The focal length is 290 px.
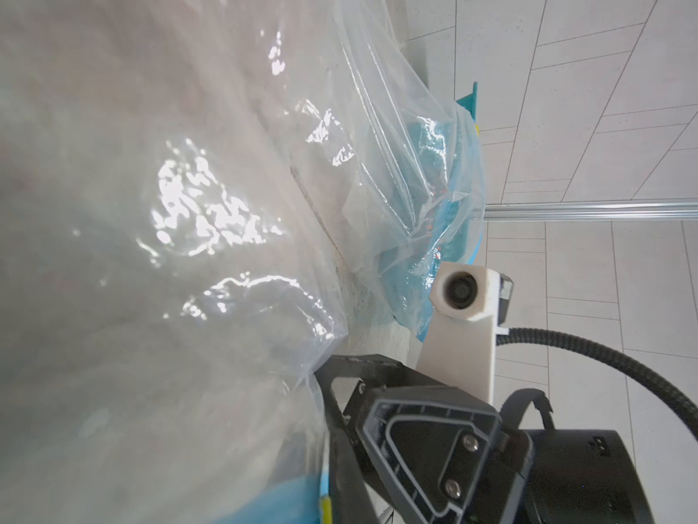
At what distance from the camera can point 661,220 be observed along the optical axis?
727mm

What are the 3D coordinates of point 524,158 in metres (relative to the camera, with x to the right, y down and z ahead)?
(0.381, -0.212, 0.685)

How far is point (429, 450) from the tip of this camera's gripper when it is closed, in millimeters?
70

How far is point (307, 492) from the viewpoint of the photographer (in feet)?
0.247

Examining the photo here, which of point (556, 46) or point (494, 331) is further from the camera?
point (556, 46)

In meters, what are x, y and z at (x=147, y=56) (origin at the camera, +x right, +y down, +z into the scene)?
(-0.045, -0.043, 0.063)

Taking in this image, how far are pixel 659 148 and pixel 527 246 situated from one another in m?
0.281

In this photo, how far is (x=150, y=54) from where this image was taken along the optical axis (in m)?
0.063

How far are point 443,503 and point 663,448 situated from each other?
0.715 meters

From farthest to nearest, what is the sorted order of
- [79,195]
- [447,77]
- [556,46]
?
[447,77] → [556,46] → [79,195]

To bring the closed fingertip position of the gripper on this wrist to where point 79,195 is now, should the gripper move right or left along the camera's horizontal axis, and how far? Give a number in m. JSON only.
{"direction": "left", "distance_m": 0.049}

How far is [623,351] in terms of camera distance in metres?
0.656

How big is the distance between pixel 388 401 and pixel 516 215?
80.7 cm

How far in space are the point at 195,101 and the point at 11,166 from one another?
0.129 ft

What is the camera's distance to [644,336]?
25.80 inches

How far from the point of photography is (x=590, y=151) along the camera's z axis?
24.98 inches

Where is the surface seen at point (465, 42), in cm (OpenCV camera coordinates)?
(19.1, -34.1, 51.4)

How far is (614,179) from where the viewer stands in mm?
681

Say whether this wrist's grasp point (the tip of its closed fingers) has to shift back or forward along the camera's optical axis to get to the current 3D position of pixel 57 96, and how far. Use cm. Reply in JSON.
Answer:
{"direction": "back", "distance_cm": 4.1}

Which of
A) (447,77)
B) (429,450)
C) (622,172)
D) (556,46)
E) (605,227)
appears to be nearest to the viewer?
(429,450)

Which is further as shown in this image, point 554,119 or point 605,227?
point 605,227

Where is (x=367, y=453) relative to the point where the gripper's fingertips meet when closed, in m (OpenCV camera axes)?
(0.016, 0.025, 0.033)

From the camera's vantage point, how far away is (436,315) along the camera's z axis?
17.3 centimetres

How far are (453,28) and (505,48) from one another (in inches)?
3.51

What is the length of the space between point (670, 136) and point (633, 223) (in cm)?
23.6

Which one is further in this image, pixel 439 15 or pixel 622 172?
pixel 622 172

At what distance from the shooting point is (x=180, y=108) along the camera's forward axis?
69mm
